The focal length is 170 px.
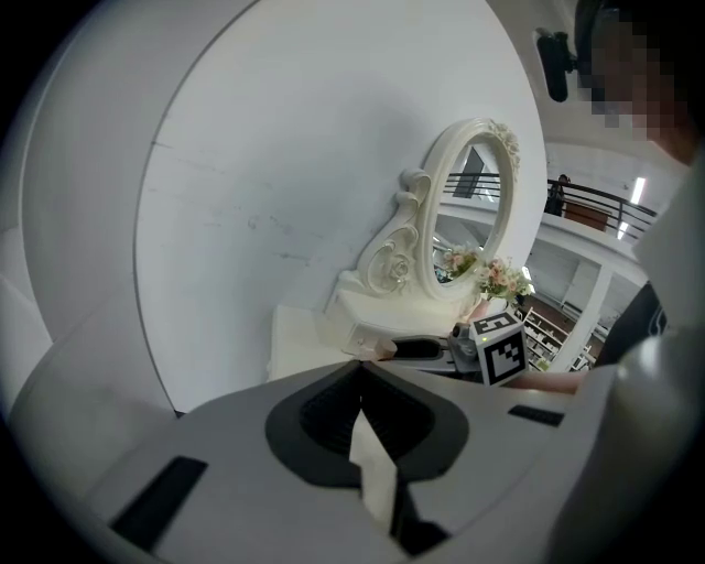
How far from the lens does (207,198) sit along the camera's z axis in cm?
23.4

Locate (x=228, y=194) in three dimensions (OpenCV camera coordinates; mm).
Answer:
(-234, -164, 248)

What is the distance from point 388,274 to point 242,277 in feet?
1.107

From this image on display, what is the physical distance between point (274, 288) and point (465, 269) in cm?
71.4

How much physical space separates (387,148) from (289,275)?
1.209 ft

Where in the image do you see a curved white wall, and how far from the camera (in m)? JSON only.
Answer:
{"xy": [277, 188], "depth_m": 0.279}

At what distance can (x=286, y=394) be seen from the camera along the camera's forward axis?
6.1 centimetres

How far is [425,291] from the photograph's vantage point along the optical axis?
1.624ft

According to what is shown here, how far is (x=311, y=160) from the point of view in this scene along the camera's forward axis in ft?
0.914

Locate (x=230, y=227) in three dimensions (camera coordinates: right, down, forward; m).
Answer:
(-0.239, -0.106, 0.274)

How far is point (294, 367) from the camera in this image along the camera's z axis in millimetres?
243

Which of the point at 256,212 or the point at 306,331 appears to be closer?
the point at 256,212

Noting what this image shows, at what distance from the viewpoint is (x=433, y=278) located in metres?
0.472

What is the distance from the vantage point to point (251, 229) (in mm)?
292

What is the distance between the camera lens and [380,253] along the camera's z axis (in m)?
0.380

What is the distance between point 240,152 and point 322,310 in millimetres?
391

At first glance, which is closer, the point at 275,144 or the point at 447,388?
the point at 447,388

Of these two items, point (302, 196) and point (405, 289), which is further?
point (405, 289)
